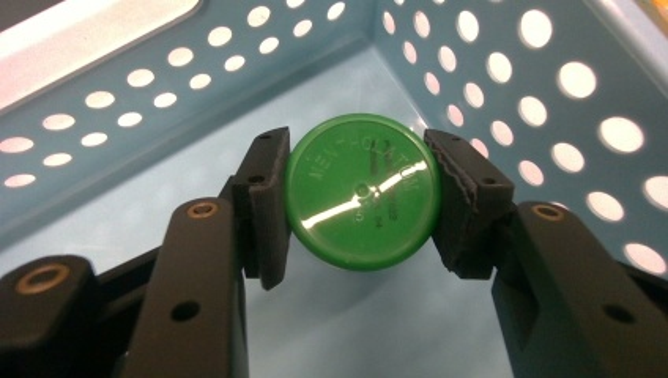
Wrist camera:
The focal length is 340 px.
Prompt: Does the round green lid measure less than 1 centimetre from side to side?
Response: No

Prompt: What distance separates the round green lid from the camera?
Response: 7.8 centimetres

Prompt: Let me know the depth of the light blue perforated basket.
Response: 8.5 centimetres

